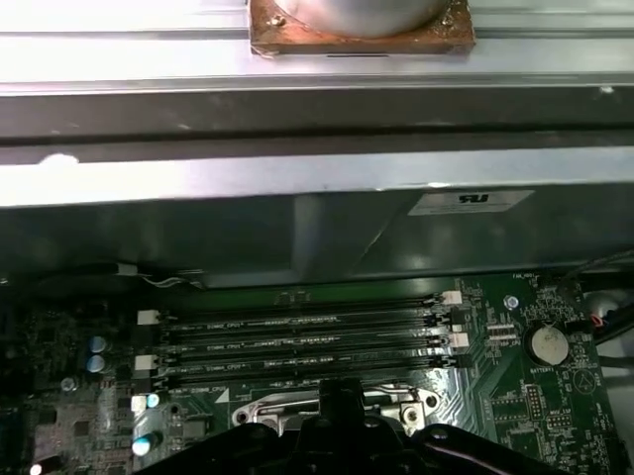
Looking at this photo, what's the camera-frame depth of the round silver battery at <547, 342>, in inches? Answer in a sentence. The camera sees the round silver battery at <547, 342> at a depth of 8.1 in.
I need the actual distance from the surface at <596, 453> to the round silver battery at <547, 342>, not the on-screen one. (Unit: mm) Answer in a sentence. As the crow flies, the surface at <596, 453> to the round silver battery at <547, 342> is 59 mm.
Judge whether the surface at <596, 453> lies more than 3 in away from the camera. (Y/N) Y
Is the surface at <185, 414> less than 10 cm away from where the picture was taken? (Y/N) N
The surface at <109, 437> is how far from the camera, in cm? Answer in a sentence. The surface at <109, 437> lies at roughly 18.5 cm from the camera.
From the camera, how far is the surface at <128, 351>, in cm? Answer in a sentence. The camera sees the surface at <128, 351> at a depth of 19.5 cm.
